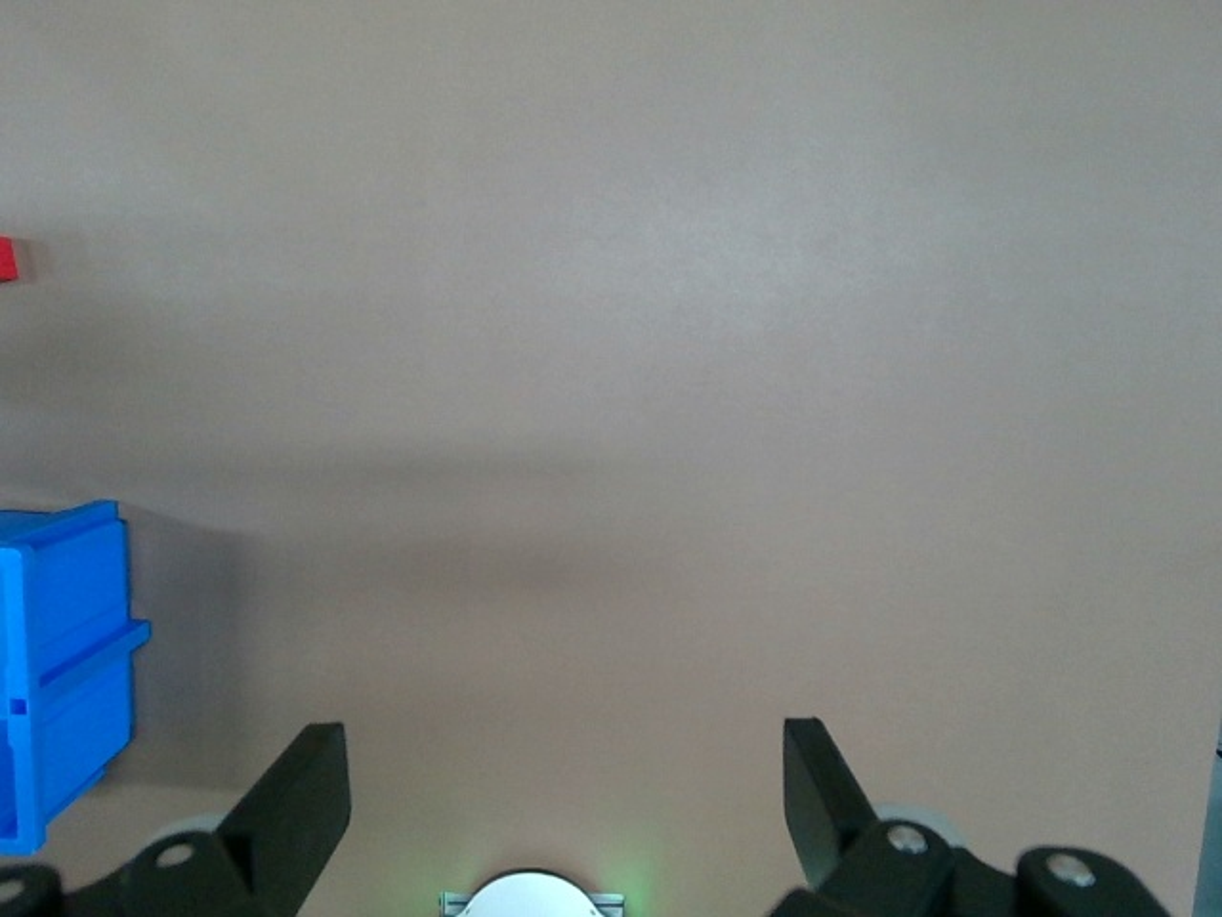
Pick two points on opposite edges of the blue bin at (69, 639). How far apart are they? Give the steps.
True span ≈ 24.5 cm
Opposite edges: (74, 509), (74, 799)
Apparent span = 799 − 509 = 290 px
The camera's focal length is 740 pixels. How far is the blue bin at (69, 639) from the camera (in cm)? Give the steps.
Distance = focal length × true span / apparent span = 740 × 24.5 / 290 = 62.5 cm
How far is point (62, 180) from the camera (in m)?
0.637
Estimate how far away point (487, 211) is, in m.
0.641
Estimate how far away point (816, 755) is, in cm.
12.9
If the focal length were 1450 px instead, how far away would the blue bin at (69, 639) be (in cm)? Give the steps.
Distance = focal length × true span / apparent span = 1450 × 24.5 / 290 = 122.5 cm
